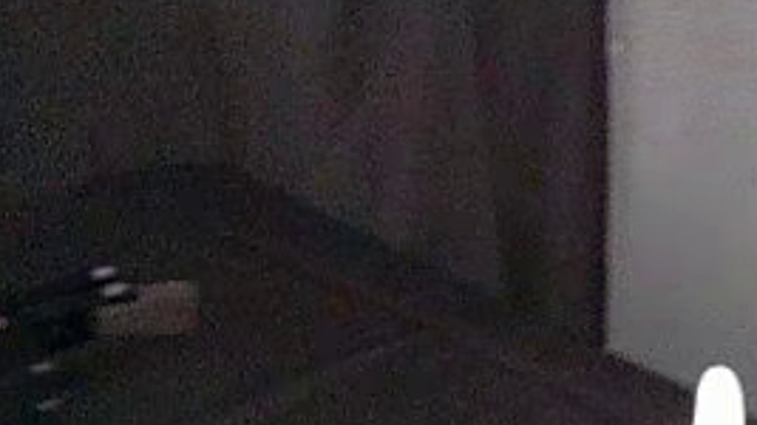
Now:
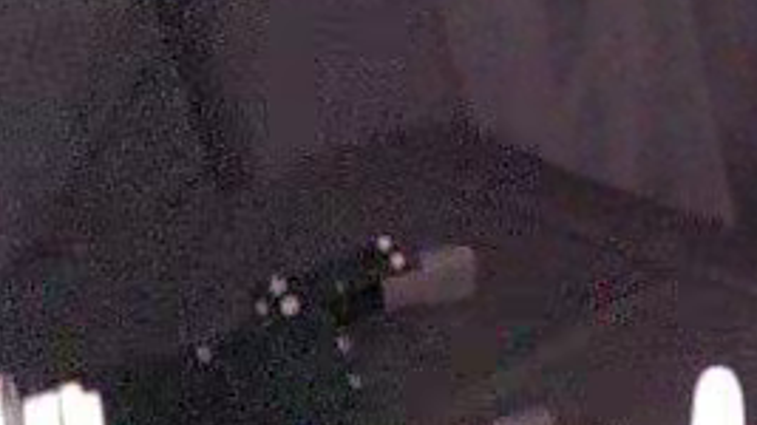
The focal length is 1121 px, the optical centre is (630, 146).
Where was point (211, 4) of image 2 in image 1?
out of view
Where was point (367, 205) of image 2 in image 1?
[103, 236]
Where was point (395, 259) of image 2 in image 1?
[111, 288]
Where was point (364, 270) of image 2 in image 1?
[77, 298]
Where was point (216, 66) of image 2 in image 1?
out of view
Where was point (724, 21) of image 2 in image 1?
[505, 89]
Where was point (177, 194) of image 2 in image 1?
out of view
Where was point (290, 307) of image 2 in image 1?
out of view
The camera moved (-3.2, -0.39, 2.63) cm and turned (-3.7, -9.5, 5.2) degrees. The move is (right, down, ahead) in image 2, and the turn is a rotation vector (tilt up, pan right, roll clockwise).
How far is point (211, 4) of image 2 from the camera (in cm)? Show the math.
Match in image 1: out of view, so can't triangulate
Estimated depth: about 76.4 cm
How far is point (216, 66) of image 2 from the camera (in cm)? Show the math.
Match in image 1: out of view, so can't triangulate
Estimated depth: about 78.1 cm
